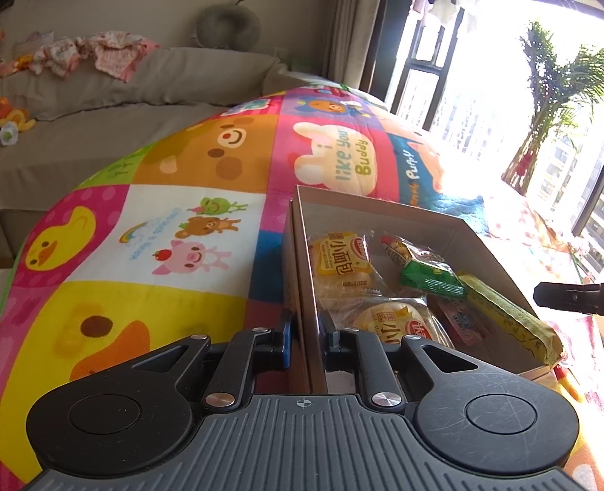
[request] Camera distance of the green pack at 430,278?
[reply] ~214 millimetres.
[request] Of the two, pixel 271,74 and pixel 105,181, which is closest to the camera?
[reply] Pixel 105,181.
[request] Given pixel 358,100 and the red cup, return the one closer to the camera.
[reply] I can't spot any red cup.
[request] So how much further back is the grey sofa at 94,113 than pixel 171,386, then?
[reply] ~770 millimetres.
[request] Does this frame include the shallow cardboard box?
[reply] Yes.
[request] How far into the scene is the long yellow bar, counting from the camera?
[reply] ~168 millimetres.
